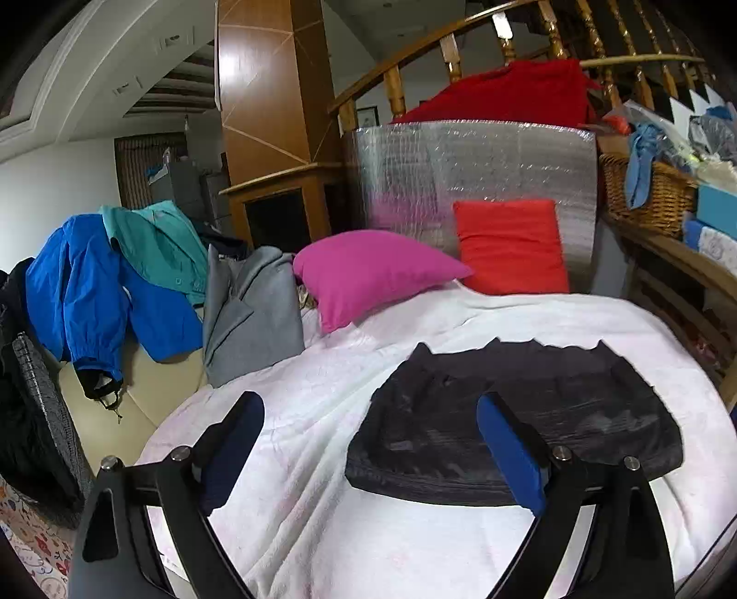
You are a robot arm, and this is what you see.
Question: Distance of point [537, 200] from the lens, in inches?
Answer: around 35 in

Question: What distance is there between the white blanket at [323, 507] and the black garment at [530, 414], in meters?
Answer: around 0.31 m

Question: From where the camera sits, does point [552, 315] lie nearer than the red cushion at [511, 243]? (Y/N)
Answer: Y

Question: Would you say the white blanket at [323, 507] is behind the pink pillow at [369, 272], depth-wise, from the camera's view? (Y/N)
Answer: N

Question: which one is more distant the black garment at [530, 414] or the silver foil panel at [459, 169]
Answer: the silver foil panel

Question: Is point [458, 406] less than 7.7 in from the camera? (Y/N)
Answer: N

